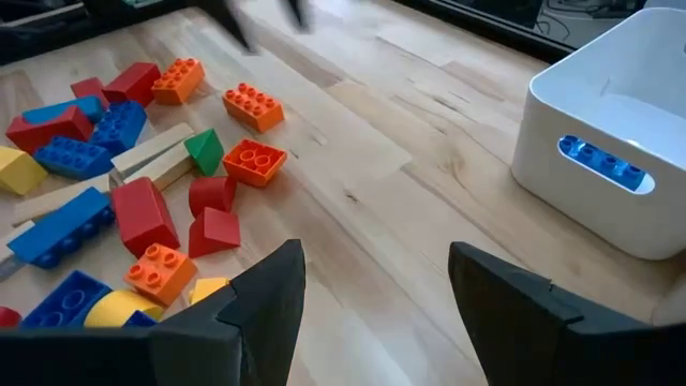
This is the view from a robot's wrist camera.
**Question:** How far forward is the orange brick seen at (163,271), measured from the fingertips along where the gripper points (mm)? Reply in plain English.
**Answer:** Along the gripper's pointing direction, the orange brick seen at (163,271) lies ahead of the fingertips by 106 mm.

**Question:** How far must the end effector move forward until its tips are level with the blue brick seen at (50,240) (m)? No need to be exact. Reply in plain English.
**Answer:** The remaining forward travel before the fingers are even with the blue brick seen at (50,240) is 0.12 m.

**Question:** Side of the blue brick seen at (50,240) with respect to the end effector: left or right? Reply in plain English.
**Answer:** Compared with the jaws, the blue brick seen at (50,240) is off to the left.

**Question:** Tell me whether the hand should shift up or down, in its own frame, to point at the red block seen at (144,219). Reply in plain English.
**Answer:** In the gripper's own frame, the vertical direction toward the red block seen at (144,219) is down.

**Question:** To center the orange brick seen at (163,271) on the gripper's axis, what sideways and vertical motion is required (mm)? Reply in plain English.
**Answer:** The in-plane displacement from the gripper axis to the orange brick seen at (163,271) amounts to 136 mm left and 75 mm down.

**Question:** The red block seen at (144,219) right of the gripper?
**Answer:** no

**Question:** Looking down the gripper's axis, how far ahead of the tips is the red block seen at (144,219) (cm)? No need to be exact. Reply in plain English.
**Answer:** Measured along the approach axis, the fingertips are short of the red block seen at (144,219) by 13 cm.

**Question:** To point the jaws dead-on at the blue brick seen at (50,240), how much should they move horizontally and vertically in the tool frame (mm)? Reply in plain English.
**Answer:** In the gripper frame, pointing the fingers straight at the blue brick seen at (50,240) calls for a shift of 224 mm left and 62 mm down.

